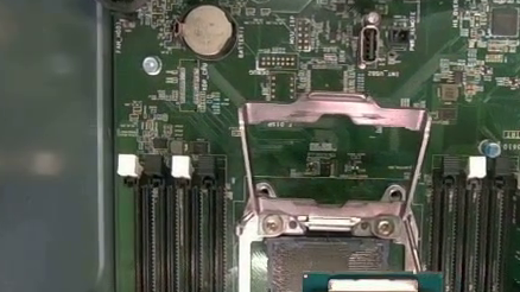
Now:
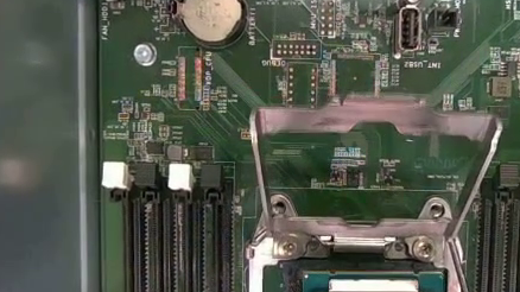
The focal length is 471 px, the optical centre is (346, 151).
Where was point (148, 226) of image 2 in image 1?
[154, 208]
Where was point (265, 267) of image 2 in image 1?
[252, 243]
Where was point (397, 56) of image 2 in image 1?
[361, 66]
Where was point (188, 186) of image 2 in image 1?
[187, 175]
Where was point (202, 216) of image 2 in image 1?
[199, 200]
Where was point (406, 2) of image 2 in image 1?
[367, 23]
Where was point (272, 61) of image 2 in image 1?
[258, 71]
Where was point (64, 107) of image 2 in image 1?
[86, 109]
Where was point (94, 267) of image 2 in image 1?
[109, 243]
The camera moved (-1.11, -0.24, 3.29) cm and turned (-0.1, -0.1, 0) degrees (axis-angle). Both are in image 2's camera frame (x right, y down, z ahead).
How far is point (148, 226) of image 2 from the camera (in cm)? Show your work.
Match in image 1: (154, 208)
Lens distortion: small
Without the rotation = (154, 208) rotated by (0.1, 0.1, 0) degrees = (155, 207)
Disparity in y = 207 − 226 = -19 px
Pixels from centre = 207 − 151 = 56 px
Depth = (focal length × move down − pixels from centre × move ahead) ÷ disparity = (471 × (-0.24) − 56 × 3.29) ÷ (-19) = (-113.04 − 184.24) ÷ (-19) = -297.28 ÷ (-19) = 15.6 cm
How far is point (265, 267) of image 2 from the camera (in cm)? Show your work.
Match in image 1: (252, 243)
Lens distortion: small
Without the rotation = (252, 243) rotated by (0.1, 0.1, 0) degrees = (253, 242)
Disparity in y = 242 − 267 = -25 px
Pixels from centre = 242 − 151 = 91 px
Depth = (focal length × move down − pixels from centre × move ahead) ÷ disparity = (471 × (-0.24) − 91 × 3.29) ÷ (-25) = (-113.04 − 299.39) ÷ (-25) = -412.43 ÷ (-25) = 16.5 cm
